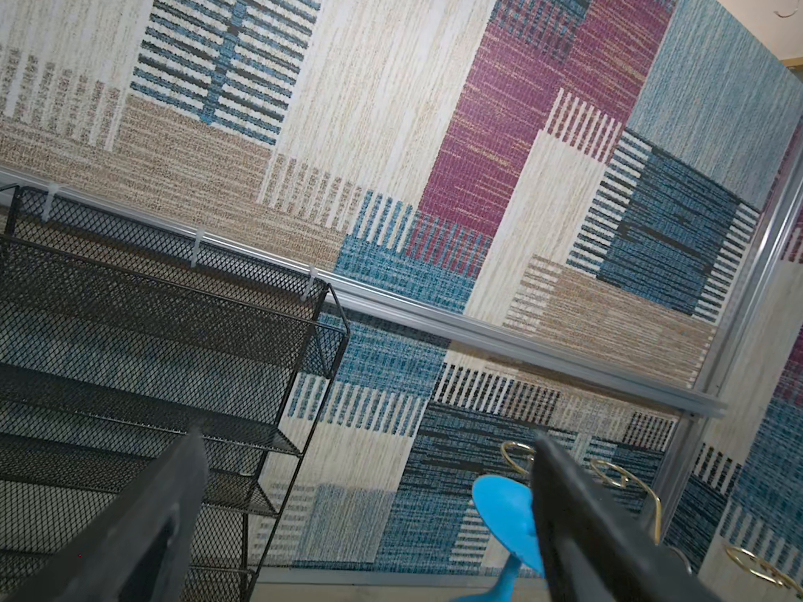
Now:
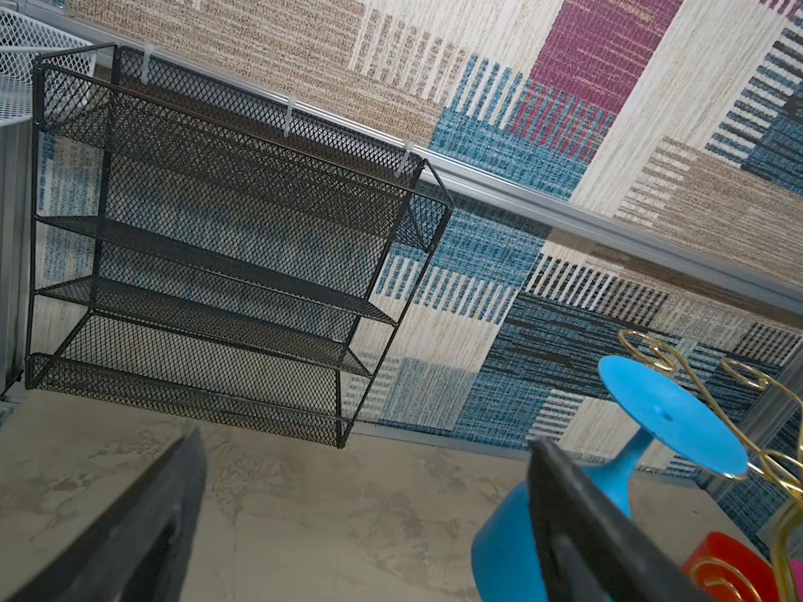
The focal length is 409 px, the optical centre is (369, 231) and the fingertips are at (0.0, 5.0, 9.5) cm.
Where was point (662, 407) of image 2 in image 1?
[527, 523]
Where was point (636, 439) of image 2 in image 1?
[510, 560]
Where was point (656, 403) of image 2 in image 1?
[522, 520]
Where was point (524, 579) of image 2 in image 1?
out of view
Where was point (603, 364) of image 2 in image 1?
[480, 483]
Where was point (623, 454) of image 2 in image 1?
[503, 577]
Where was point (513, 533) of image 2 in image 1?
out of view
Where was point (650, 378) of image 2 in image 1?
[519, 494]
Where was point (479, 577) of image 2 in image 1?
out of view
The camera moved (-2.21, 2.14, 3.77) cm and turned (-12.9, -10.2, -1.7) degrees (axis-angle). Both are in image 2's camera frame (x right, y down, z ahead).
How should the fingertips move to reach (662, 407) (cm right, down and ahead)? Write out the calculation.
Same point in image 1: (527, 523)
Lens distortion: small
With the camera's turn undone = (527, 523) rotated by (12.9, 10.2, 1.7) degrees = (584, 423)
Shift in x = 584 - 662 = -78 px
Pixels from centre = 584 - 369 = 215 px
Depth = (focal length * move right - pixels from centre * move ahead) / shift = (409 * (-2.21) - 215 * 3.77) / (-78) = (-903.89 - 810.55) / (-78) = -1714.44 / (-78) = 22.0 cm
Right of the camera ≈ 15.8 cm
Down from the camera ≈ 8.9 cm
From the fingertips = (right, down, depth) - fingertips = (15.8, 8.9, 22.0) - (0.0, 5.0, 9.5) = (15.8, 3.9, 12.5) cm
Is that point where the fingertips would close? no
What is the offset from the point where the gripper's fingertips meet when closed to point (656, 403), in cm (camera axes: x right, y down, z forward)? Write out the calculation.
Same point in image 1: (522, 520)
Lens distortion: small
With the camera's turn undone = (522, 520) rotated by (12.9, 10.2, 1.7) degrees = (579, 420)
Shift in x = 579 - 656 = -77 px
Pixels from centre = 579 - 369 = 210 px
Depth = (focal length * move right - pixels from centre * move ahead) / shift = (409 * (-2.21) - 210 * 3.77) / (-77) = (-903.89 - 791.7) / (-77) = -1695.59 / (-77) = 22.0 cm
Right of the camera ≈ 15.5 cm
Down from the camera ≈ 8.8 cm
From the fingertips = (right, down, depth) - fingertips = (15.5, 8.8, 22.0) - (0.0, 5.0, 9.5) = (15.5, 3.8, 12.5) cm
Is that point where the fingertips would close? no
